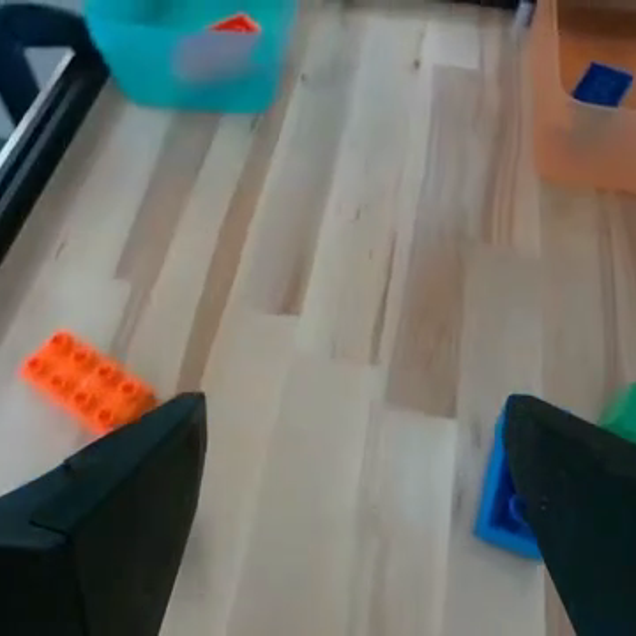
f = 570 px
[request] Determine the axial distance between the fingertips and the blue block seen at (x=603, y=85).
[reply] 33.2 cm.
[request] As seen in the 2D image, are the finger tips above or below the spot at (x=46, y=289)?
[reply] Below.
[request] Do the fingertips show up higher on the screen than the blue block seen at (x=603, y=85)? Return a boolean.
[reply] False.
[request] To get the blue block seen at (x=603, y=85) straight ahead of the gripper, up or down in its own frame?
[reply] Up.
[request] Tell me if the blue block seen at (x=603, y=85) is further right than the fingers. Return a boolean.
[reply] True
